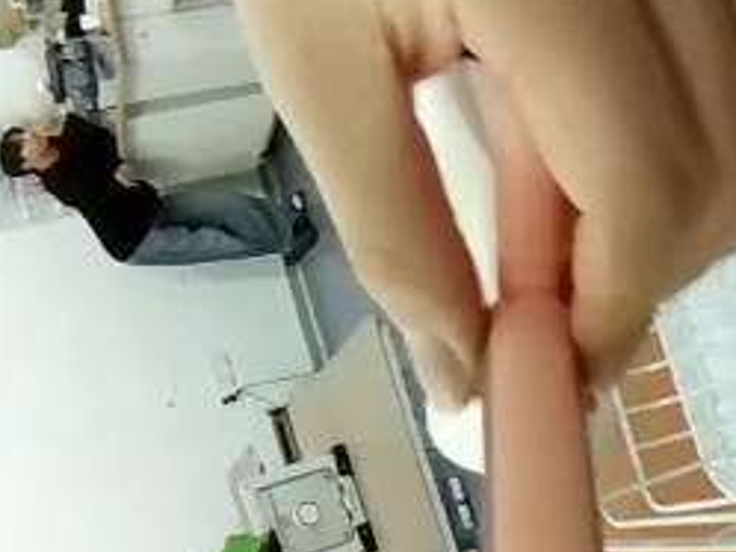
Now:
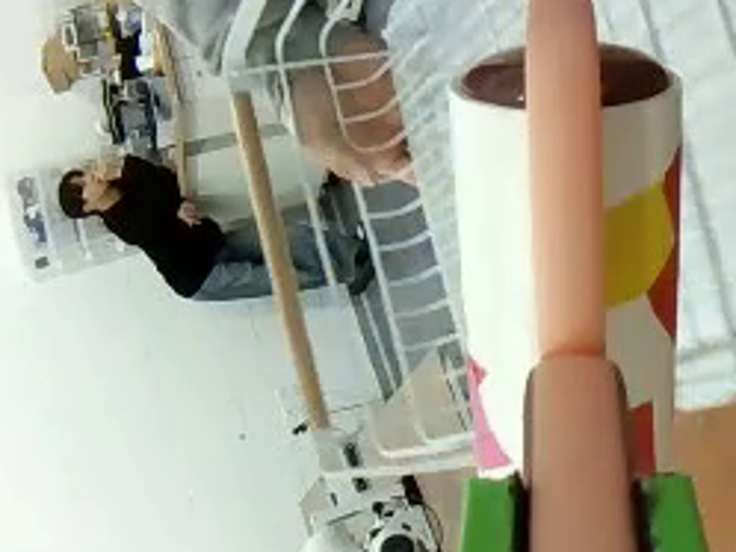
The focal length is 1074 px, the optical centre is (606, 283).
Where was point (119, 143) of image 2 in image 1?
[60, 102]
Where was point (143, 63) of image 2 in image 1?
[88, 22]
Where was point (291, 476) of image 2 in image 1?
[219, 446]
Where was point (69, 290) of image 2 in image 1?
[4, 249]
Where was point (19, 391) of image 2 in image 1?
out of view
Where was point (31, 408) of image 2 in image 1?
out of view
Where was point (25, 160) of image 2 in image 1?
out of view
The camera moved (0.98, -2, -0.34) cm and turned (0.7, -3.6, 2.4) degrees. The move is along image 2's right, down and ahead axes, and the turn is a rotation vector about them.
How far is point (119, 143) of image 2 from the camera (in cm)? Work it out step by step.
Same point in image 1: (60, 102)
Lens distortion: too large to triangulate
Estimated depth: about 463.1 cm
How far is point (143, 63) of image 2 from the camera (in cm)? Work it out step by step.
Same point in image 1: (88, 22)
Lens distortion: too large to triangulate
Estimated depth: about 452.2 cm
